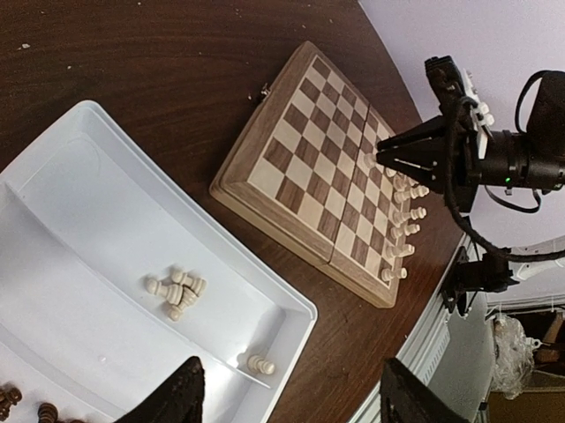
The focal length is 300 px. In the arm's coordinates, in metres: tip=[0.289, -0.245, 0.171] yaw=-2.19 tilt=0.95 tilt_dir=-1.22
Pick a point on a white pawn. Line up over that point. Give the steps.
White pawn: pixel (258, 365)
Where the gripper would land: (168, 334)
Gap right in the image ≈ 0.080 m
Gap up in the image ≈ -0.026 m
Image right, in the arm's axes = (cos(yaw), sin(yaw)) = (cos(-2.19), sin(-2.19)) = (-0.580, -0.814)
Image up, in the arm's axes = (-sin(yaw), cos(yaw)) = (0.814, -0.580)
Move = gap right × image right + gap up × image up = 0.080 × (-0.580, -0.814) + (-0.026) × (0.814, -0.580) = (-0.068, -0.050) m
New position = tip + move = (0.289, -0.245) + (-0.068, -0.050) = (0.221, -0.295) m
Length of the move = √((-0.068)² + (-0.050)²) = 0.084 m
Already lined up (within 0.02 m)? 0.084 ≥ 0.02, so no
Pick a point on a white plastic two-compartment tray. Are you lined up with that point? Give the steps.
White plastic two-compartment tray: pixel (94, 219)
Where the gripper would land: (168, 334)
Gap right in the image ≈ -0.070 m
Gap up in the image ≈ 0.081 m
Image right, in the arm's axes = (cos(yaw), sin(yaw)) = (cos(-2.19), sin(-2.19)) = (-0.580, -0.814)
Image up, in the arm's axes = (-sin(yaw), cos(yaw)) = (0.814, -0.580)
Move = gap right × image right + gap up × image up = -0.070 × (-0.580, -0.814) + 0.081 × (0.814, -0.580) = (0.107, 0.010) m
New position = tip + move = (0.289, -0.245) + (0.107, 0.010) = (0.396, -0.235) m
Length of the move = √(0.107² + 0.010²) = 0.107 m
Lined up (within 0.02 m)? 0.107 ≥ 0.02, so no
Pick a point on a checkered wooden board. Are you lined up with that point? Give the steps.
Checkered wooden board: pixel (297, 175)
Where the gripper would land: (168, 334)
Gap right in the image ≈ 0.112 m
Gap up in the image ≈ 0.162 m
Image right, in the arm's axes = (cos(yaw), sin(yaw)) = (cos(-2.19), sin(-2.19)) = (-0.580, -0.814)
Image up, in the arm's axes = (-sin(yaw), cos(yaw)) = (0.814, -0.580)
Move = gap right × image right + gap up × image up = 0.112 × (-0.580, -0.814) + 0.162 × (0.814, -0.580) = (0.067, -0.185) m
New position = tip + move = (0.289, -0.245) + (0.067, -0.185) = (0.356, -0.430) m
Length of the move = √(0.067² + (-0.185)²) = 0.197 m
Lined up (within 0.02 m)? 0.197 ≥ 0.02, so no
